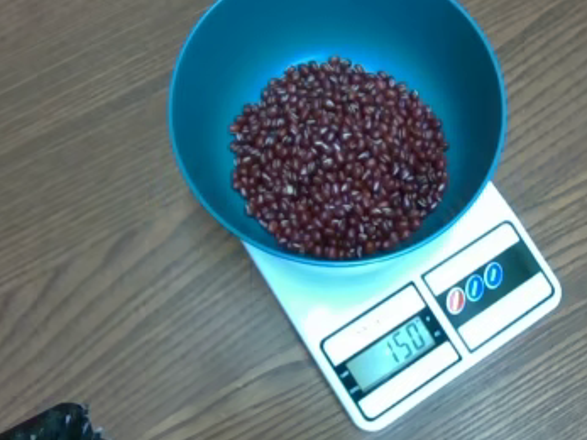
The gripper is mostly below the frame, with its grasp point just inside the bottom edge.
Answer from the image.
### Tell me the sideways distance I'd have to cover to line up with the bright blue bowl near (345, 5).
left 0.010 m

### Say whether the arm needs to shift left or right to align with the white scale near (401, 319).
right

### What's the distance to the white scale near (401, 319) from the camera position?
0.329 m

### Which way in the onboard image, up or down, gets the tool pointing at the bright blue bowl near (345, 5)?
up

### How much approach distance remains between the fingertips and the bright blue bowl near (345, 5)?
0.272 m

